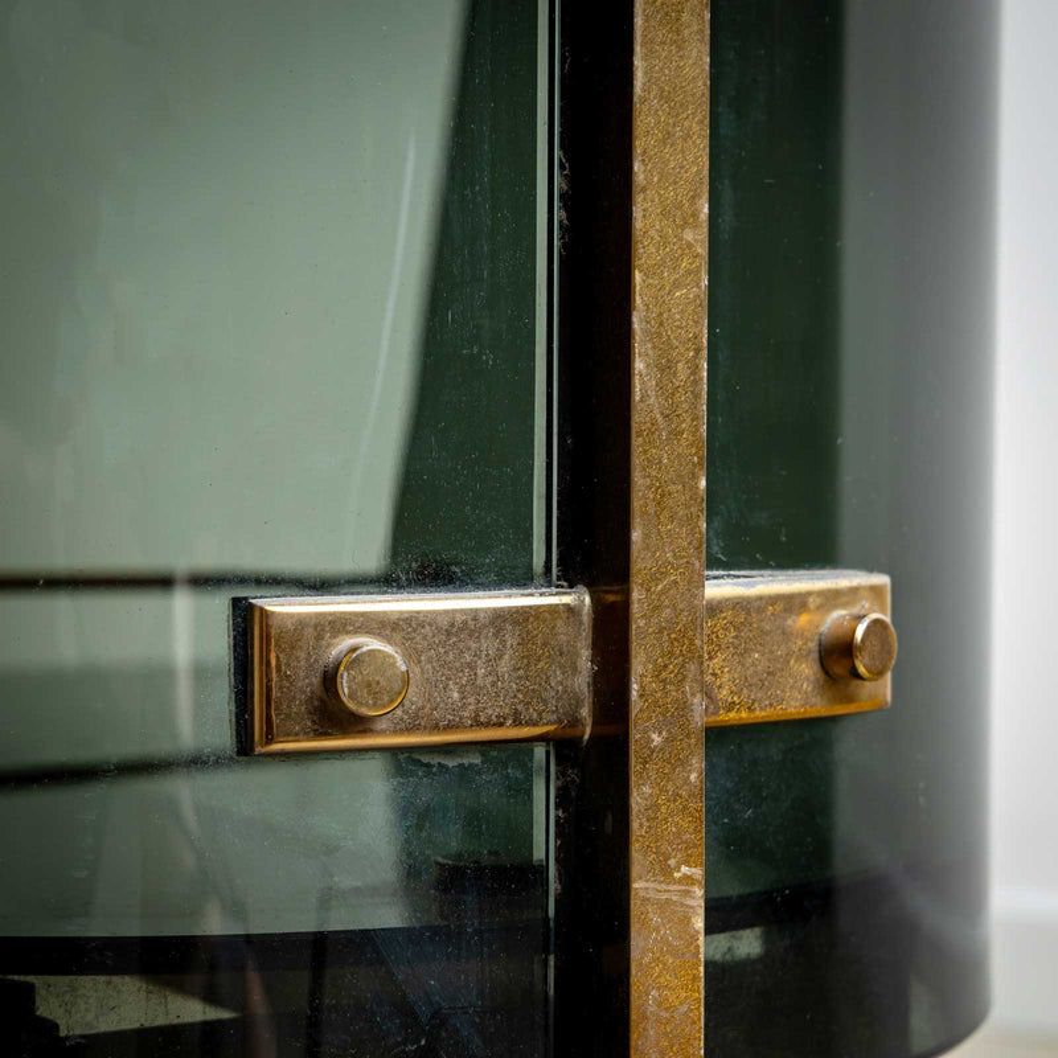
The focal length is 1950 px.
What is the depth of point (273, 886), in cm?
43.4
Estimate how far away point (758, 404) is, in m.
0.48
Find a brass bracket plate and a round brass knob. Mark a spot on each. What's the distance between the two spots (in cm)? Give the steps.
Brass bracket plate: pixel (417, 671), depth ≈ 43.5 cm
Round brass knob: pixel (370, 677), depth ≈ 42.7 cm
Difference across the image ≈ 1.0 cm
Depth difference = 43.5 - 42.7 = 0.8 cm
Distance = √(difference across the image² + depth difference²) = √(1.0² + 0.8²) = 1.3 cm
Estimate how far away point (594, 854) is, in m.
0.46
